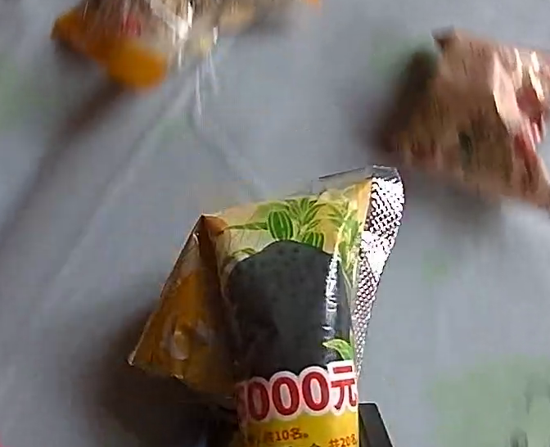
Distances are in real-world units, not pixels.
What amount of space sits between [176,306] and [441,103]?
98 mm

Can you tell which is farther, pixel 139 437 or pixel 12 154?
pixel 12 154

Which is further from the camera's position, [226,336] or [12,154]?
[12,154]

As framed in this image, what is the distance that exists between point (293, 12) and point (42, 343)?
15.0cm

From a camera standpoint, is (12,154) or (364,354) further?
(12,154)

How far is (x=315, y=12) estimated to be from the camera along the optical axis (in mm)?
188

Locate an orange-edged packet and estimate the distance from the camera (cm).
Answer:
[186, 7], 16.5 cm

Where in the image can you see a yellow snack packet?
(292, 367)

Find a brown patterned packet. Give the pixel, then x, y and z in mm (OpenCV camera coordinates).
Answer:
[480,122], at (61, -31, 139)

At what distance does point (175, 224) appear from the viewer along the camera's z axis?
14.8cm

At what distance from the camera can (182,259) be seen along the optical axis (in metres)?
0.112

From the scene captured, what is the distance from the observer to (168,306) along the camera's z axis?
10.9cm

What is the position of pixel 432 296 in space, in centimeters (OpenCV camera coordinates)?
(4.5, 2.1, 13.9)

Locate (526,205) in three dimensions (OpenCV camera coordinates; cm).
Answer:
(8.3, -0.8, 15.2)

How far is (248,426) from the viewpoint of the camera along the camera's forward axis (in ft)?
0.294

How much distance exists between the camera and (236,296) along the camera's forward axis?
0.325 feet

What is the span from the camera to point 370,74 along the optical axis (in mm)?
174

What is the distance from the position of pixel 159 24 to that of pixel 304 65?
53 millimetres

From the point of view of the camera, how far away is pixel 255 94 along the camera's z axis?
0.169 m

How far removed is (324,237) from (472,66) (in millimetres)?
83
